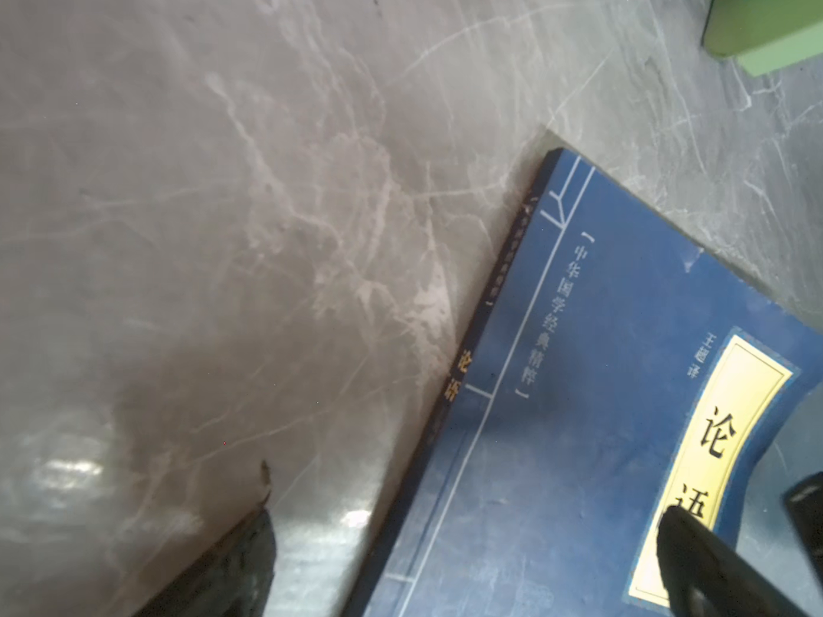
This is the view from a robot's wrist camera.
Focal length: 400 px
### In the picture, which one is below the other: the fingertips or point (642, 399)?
In the picture, the fingertips are below point (642, 399).

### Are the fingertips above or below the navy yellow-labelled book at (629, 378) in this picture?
In the picture, the fingertips are below the navy yellow-labelled book at (629, 378).

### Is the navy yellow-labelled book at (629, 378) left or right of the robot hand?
Aligning the TCP with the navy yellow-labelled book at (629, 378) requires a shift to the right.

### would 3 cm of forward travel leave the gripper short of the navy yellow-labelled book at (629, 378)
Yes

